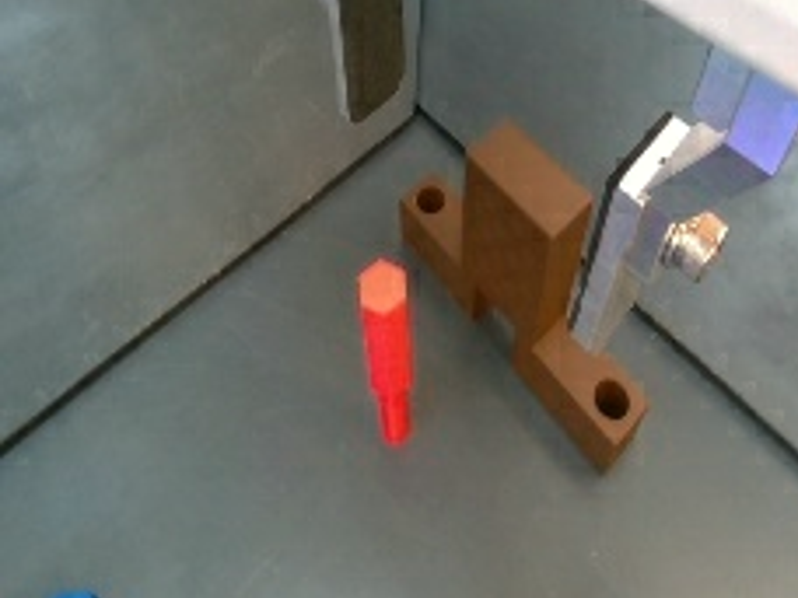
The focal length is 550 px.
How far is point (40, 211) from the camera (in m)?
0.309
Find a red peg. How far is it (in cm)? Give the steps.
Position in the image: (386, 358)
Edges: (366, 354), (411, 351)
Apparent size = √((411 − 366)² + (354 − 351)²) = 45 px
Physical size ≈ 2.1 cm
Depth = focal length × physical size ÷ apparent size = 550 × 2.1 ÷ 45 = 25.7 cm
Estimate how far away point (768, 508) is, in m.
0.299
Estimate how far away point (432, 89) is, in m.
0.440
